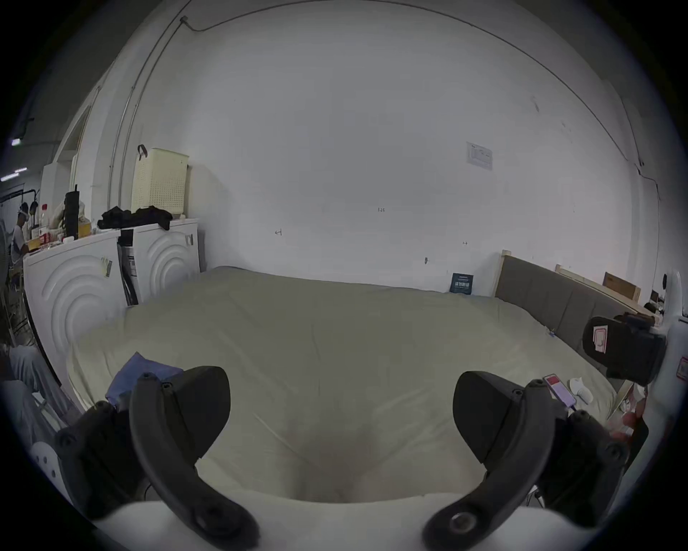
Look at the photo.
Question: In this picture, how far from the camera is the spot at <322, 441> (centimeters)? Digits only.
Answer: 30

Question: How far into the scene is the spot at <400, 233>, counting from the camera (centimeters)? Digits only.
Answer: 122

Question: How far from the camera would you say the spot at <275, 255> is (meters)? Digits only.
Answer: 1.30

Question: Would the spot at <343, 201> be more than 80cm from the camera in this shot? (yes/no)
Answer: Yes

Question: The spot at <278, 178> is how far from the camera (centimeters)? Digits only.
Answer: 117

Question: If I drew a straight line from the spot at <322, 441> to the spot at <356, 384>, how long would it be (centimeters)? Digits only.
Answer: 18

